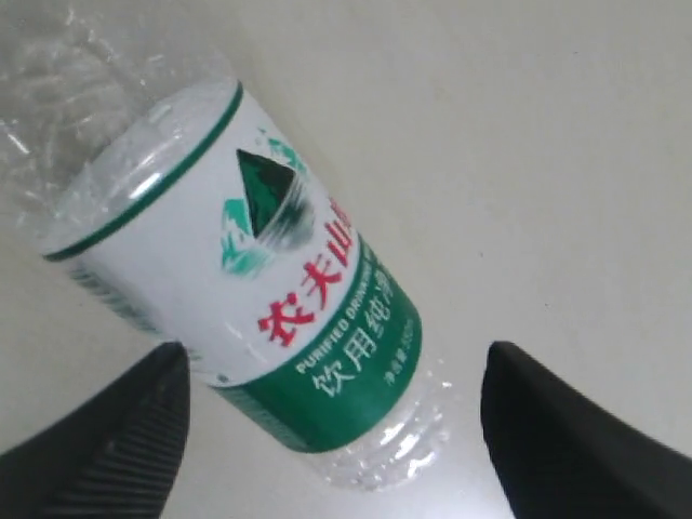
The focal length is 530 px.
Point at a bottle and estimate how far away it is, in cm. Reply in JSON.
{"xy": [149, 178], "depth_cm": 10.5}
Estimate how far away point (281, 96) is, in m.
0.177
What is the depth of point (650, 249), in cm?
30.6
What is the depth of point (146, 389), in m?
0.093
